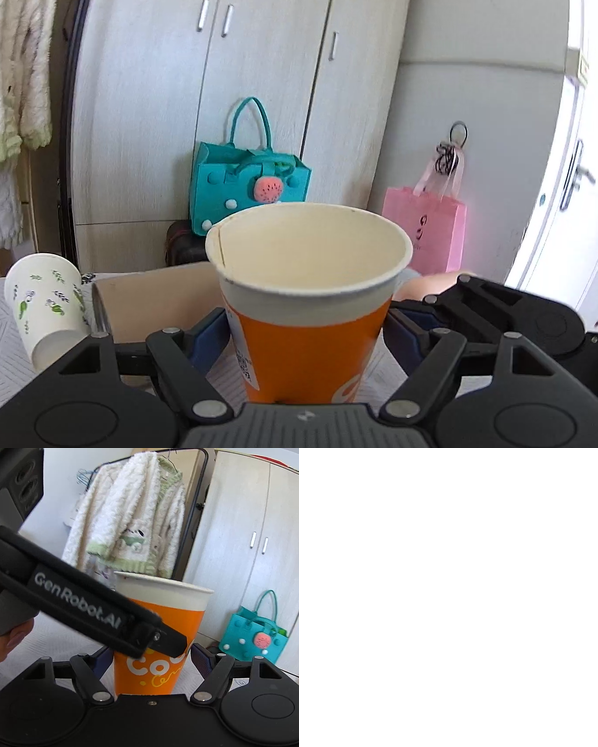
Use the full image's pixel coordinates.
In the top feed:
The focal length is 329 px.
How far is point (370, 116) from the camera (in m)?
1.09
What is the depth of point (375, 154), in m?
1.18
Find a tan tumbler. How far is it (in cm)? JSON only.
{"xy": [155, 305], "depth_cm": 17.8}
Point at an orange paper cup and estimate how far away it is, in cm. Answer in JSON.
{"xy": [309, 317], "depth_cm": 10.1}
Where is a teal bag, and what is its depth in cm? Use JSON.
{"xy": [249, 186], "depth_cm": 75.5}
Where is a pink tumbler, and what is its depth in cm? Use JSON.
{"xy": [427, 285], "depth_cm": 30.9}
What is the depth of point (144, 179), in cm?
80.0
